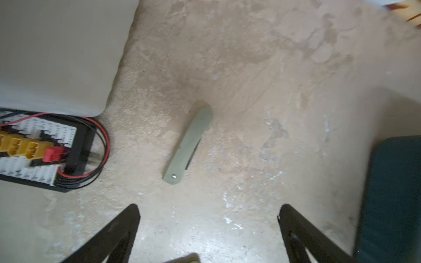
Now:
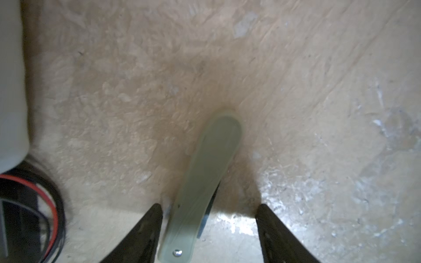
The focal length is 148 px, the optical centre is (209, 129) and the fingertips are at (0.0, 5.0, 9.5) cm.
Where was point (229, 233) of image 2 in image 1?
[201, 172]
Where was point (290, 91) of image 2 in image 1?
[233, 104]
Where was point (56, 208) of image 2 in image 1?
[105, 146]
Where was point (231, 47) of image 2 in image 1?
[210, 82]
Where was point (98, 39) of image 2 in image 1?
[153, 67]
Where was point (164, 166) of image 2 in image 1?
[173, 130]
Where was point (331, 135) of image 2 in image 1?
[250, 126]
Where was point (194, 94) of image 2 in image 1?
[193, 98]
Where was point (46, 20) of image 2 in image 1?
[130, 54]
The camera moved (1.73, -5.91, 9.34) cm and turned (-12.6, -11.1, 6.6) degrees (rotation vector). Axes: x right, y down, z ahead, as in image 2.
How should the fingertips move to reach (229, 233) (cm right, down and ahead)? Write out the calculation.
Match in image 1: (201, 172)
Lens distortion: small
Corrected for the turn = (201, 172) rotated by (12.6, 11.1, -6.6) degrees = (233, 138)
Parallax in y = 138 - 233 = -95 px
Pixels from centre = 138 - 129 = 9 px
Depth = (focal length × move down - pixels from centre × move ahead) / parallax = (148 × (-5.91) - 9 × 9.34) / (-95) = (-874.68 - 84.06) / (-95) = -958.74 / (-95) = 10.1 cm
Right of the camera ≈ 1.3 cm
Down from the camera ≈ 6.7 cm
From the fingertips = (right, down, depth) - fingertips = (1.3, 6.7, 10.1) - (0.0, 5.0, 9.5) = (1.3, 1.7, 0.6) cm
If I closed now, would that point be between the fingertips? maybe
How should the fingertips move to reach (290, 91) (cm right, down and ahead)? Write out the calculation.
Match in image 1: (233, 104)
Lens distortion: small
Corrected for the turn = (233, 104) rotated by (12.6, 11.1, -6.6) degrees = (261, 61)
Parallax in y = 61 - 91 = -30 px
Pixels from centre = 61 - 129 = -68 px
Depth = (focal length × move down - pixels from centre × move ahead) / parallax = (148 × (-5.91) - (-68) × 9.34) / (-30) = (-874.68 - (-635.12)) / (-30) = -239.56 / (-30) = 8.0 cm
Right of the camera = (x - centre x) × depth / focal length = (290 - 209) × 8.0 / 148 = 4.4 cm
Down from the camera = (y - centre y) × depth / focal length = (91 - 129) × 8.0 / 148 = -2.1 cm
From the fingertips = (right, down, depth) - fingertips = (4.4, -2.1, 8.0) - (0.0, 5.0, 9.5) = (4.4, -7.1, -1.5) cm
If I closed now, would that point be between the fingertips? no
